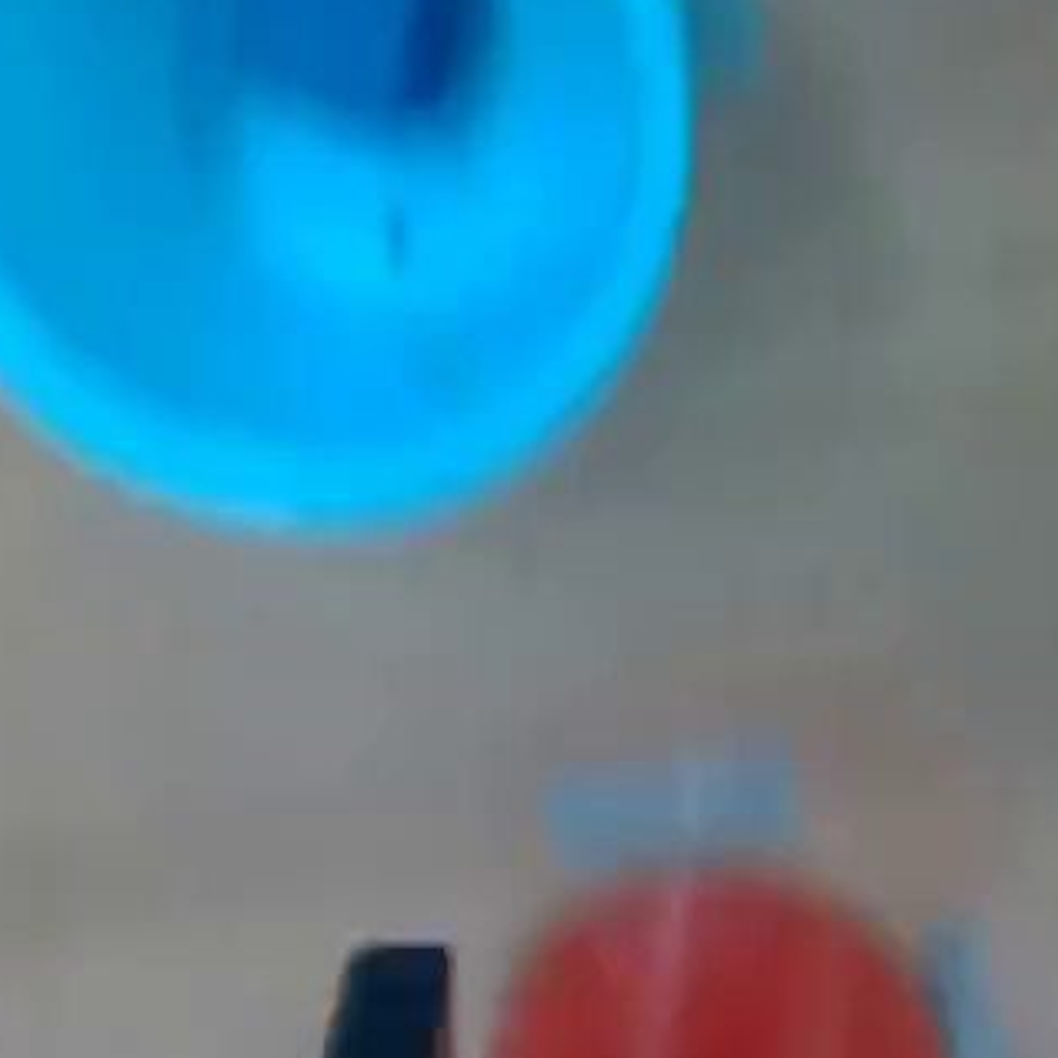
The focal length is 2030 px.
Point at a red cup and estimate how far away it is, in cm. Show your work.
Position in the image: (679, 972)
Opposite edges: (515, 974), (916, 974)
Span in the image = 916 - 515 = 401 px
Actual span: about 6.8 cm
Distance from the camera = focal length * actual span / span in the image = 2030 * 6.8 / 401 = 34.4 cm
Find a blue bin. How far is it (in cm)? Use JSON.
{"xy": [288, 295], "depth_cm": 31.3}
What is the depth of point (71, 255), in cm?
27.4
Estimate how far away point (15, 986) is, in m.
0.37
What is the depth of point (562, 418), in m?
0.25
